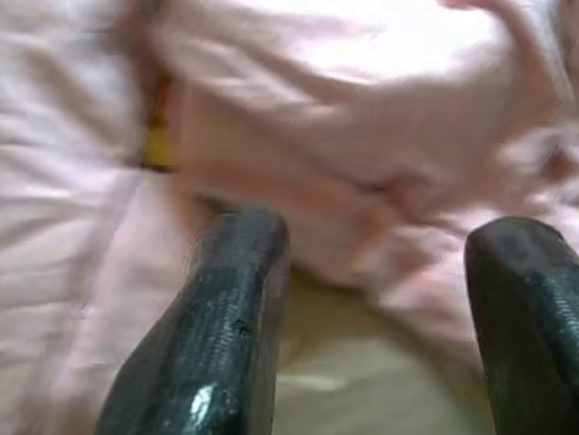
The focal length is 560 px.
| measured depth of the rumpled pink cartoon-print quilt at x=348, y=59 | 206 millimeters |
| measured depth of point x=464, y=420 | 217 millimeters |
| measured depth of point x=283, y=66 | 199 millimeters |
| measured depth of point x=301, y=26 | 206 millimeters |
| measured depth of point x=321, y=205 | 219 millimeters |
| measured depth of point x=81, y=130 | 216 millimeters |
